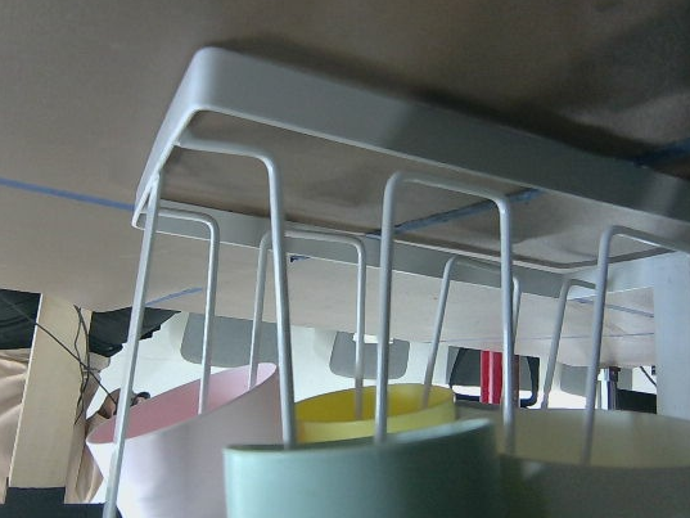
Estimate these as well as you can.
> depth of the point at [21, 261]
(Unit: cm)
Looks like 41.5 cm.
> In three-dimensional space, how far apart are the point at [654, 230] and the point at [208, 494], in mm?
My estimate is 196 mm.
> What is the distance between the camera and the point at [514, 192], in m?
Its depth is about 0.209 m.
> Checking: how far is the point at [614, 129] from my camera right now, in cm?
15.8 cm from the camera.
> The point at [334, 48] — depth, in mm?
It's 128 mm away.
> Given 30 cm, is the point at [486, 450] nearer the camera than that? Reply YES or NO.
YES
